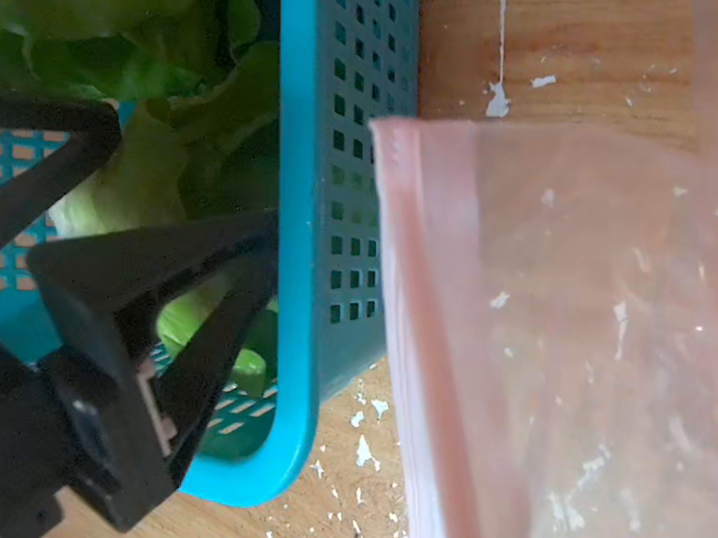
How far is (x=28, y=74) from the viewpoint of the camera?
0.322 metres

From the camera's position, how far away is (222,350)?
19.7cm

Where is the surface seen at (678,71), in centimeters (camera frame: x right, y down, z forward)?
(11.4, -6.5, 20.4)

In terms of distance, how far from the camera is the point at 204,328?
20.2 cm

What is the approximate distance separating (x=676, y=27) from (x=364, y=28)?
109mm

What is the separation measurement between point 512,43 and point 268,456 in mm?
174

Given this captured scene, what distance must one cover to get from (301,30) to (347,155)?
3.8 cm

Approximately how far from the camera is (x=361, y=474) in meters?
0.296

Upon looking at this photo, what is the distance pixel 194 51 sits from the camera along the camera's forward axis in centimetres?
29.7

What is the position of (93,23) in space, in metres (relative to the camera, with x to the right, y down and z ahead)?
(-0.101, -0.090, 0.277)

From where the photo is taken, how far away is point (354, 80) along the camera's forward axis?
0.210m

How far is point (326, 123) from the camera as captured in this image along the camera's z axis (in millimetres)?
190

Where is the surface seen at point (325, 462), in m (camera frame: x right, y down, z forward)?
(-0.015, 0.092, 0.311)

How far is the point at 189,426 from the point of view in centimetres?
19.0

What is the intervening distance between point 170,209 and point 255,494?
10.3 centimetres

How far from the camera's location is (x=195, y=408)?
0.628ft
